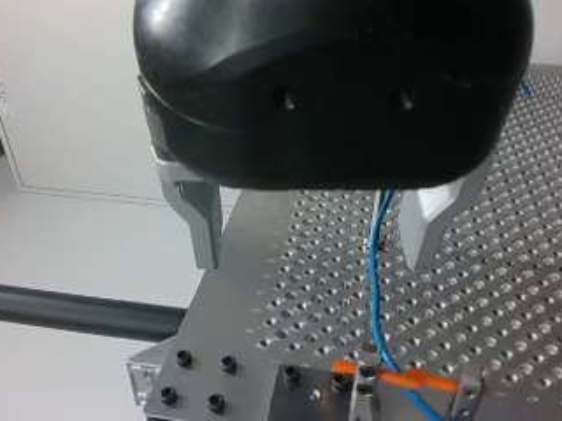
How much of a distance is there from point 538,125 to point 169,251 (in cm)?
110.9

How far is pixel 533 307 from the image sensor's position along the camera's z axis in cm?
39.9

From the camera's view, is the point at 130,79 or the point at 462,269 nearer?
the point at 462,269

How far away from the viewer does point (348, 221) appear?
485 mm

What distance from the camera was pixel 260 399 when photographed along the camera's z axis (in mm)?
326

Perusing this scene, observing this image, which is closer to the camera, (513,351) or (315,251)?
(513,351)

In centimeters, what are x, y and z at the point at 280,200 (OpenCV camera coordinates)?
(-0.1, -0.9, 51.5)

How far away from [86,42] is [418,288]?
1.310 meters

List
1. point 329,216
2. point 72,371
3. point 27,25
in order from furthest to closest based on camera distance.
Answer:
point 27,25 > point 72,371 > point 329,216

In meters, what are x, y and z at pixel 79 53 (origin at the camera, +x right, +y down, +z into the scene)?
(-0.548, -0.428, 1.464)

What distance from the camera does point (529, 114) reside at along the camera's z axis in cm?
68.6

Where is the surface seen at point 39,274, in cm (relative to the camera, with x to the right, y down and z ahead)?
(-66.2, 17.6, 145.4)

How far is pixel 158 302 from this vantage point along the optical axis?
1362mm

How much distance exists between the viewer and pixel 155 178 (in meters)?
1.678

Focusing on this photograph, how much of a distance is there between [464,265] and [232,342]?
202 mm

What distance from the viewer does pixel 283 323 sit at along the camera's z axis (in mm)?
379

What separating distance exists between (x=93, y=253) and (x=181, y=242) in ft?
0.821

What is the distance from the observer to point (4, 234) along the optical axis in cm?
160.1

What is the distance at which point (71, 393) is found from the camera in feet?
3.766

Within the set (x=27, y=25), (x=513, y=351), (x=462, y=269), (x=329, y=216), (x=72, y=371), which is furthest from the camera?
(x=27, y=25)

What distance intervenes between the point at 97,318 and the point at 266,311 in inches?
5.63

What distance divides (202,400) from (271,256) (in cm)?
14.8

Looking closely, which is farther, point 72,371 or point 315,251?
point 72,371
